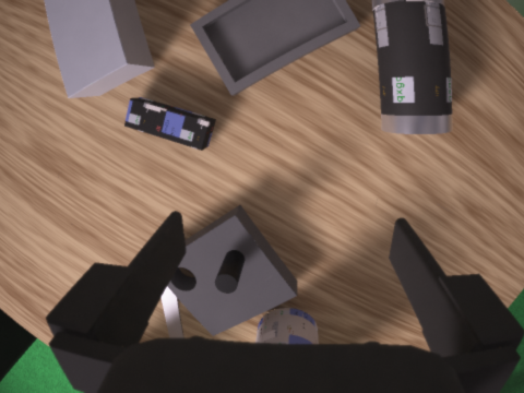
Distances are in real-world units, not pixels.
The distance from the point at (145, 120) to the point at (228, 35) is 0.112 m.
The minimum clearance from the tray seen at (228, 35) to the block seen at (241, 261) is 0.111 m.
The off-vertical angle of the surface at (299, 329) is 0 degrees.
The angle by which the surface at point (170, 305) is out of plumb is 89 degrees.
